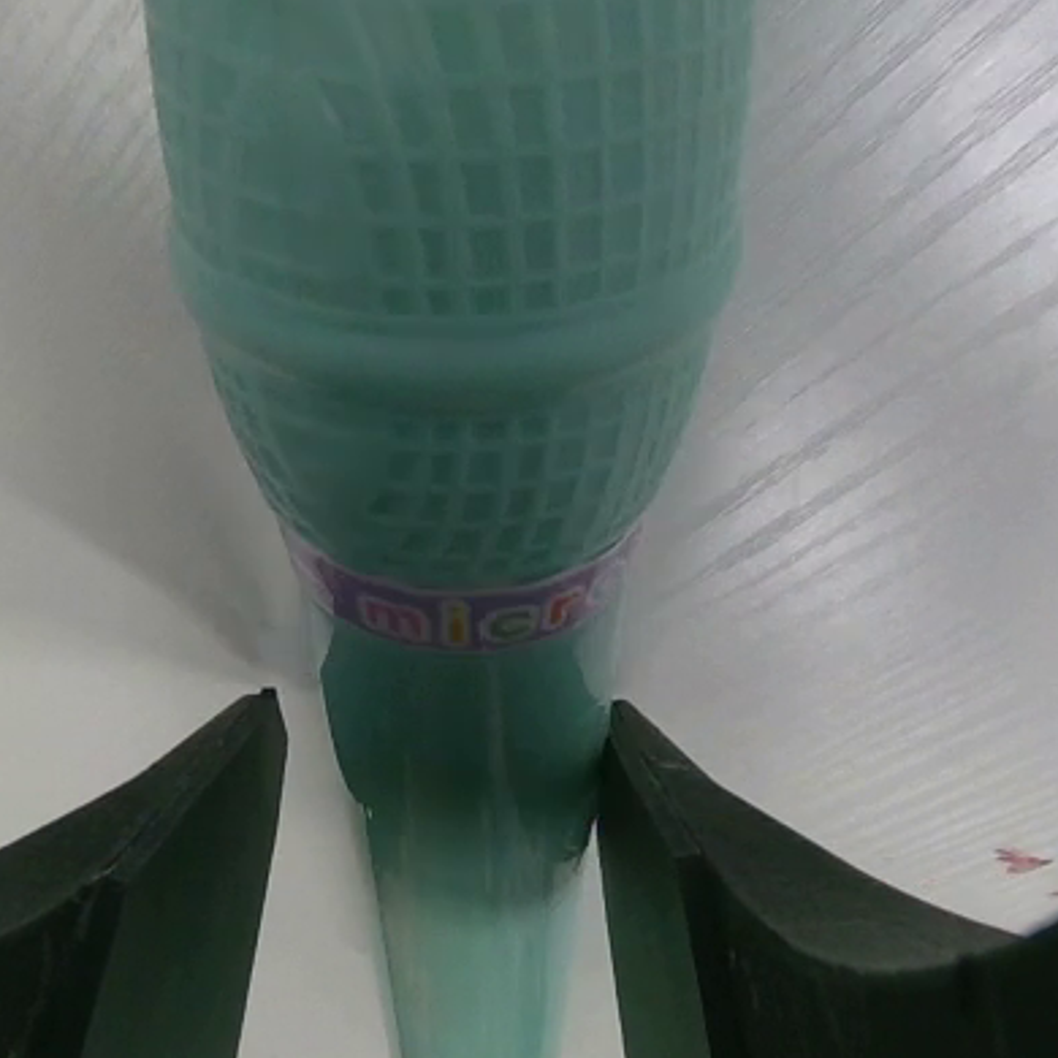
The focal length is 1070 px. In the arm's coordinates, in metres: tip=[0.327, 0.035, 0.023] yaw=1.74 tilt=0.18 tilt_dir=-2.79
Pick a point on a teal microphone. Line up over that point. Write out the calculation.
Teal microphone: pixel (454, 142)
Where the gripper would land: (440, 677)
Error right in the picture ~ 0.006 m
Error up in the picture ~ 0.091 m
Picture right, in the arm's axes = (cos(yaw), sin(yaw)) = (cos(1.74), sin(1.74)) = (-0.168, 0.986)
Picture up, in the arm's axes = (-sin(yaw), cos(yaw)) = (-0.986, -0.168)
Move = error right * picture right + error up * picture up = 0.006 * (-0.168, 0.986) + 0.091 * (-0.986, -0.168) = (-0.091, -0.009) m
Goal = tip + move = (0.327, 0.035) + (-0.091, -0.009) = (0.236, 0.026) m
Length of the move = sqrt((-0.091)**2 + (-0.009)**2) = 0.091 m
Lined up before the move (within 0.02 m)? 0.091 >= 0.02, so no
